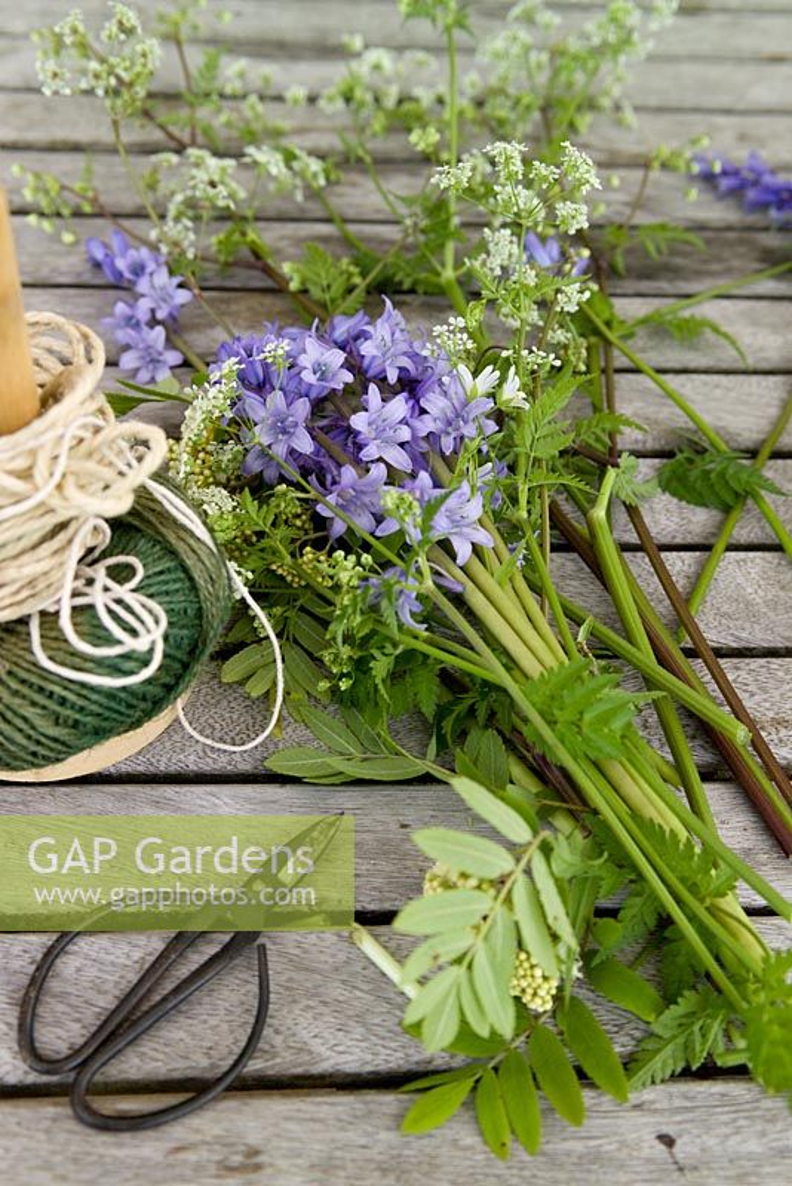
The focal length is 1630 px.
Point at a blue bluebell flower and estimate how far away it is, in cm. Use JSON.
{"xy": [144, 307], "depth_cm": 78.5}
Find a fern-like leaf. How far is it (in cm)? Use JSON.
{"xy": [583, 709], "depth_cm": 58.4}
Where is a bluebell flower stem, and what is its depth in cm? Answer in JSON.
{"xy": [641, 644], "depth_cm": 66.1}
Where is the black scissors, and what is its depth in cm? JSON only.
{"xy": [154, 1013], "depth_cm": 58.5}
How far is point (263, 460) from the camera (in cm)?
64.6
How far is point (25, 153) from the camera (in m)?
0.935
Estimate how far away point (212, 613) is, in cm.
58.9
